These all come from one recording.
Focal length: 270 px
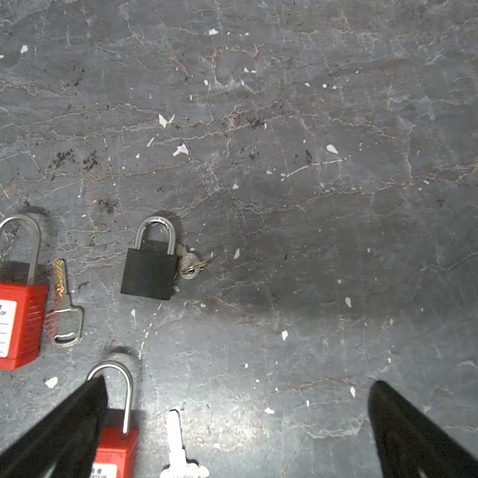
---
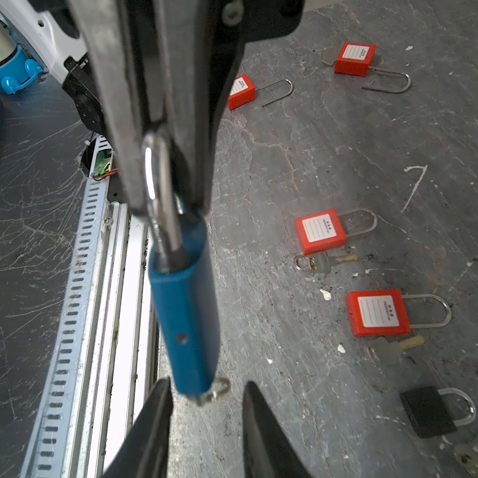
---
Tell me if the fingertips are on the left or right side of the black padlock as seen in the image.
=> left
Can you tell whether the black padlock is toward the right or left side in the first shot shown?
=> left
